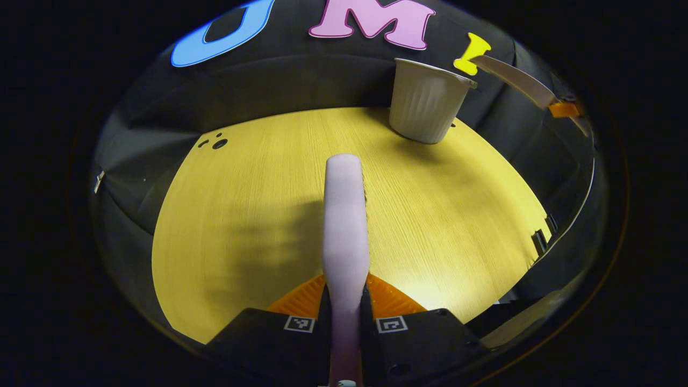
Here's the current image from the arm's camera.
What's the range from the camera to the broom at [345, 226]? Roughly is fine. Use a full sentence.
The camera sees the broom at [345, 226] at a depth of 12 centimetres.
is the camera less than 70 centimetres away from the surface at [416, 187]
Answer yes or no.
Yes
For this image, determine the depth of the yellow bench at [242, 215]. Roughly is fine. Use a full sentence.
The range from the camera to the yellow bench at [242, 215] is 27 centimetres.
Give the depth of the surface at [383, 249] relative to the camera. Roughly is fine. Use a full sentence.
From the lens, the surface at [383, 249] is about 24 centimetres away.
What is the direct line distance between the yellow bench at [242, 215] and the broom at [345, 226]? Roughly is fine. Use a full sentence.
As the crow flies, the yellow bench at [242, 215] to the broom at [345, 226] is 23 centimetres.
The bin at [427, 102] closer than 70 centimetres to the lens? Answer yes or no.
Yes
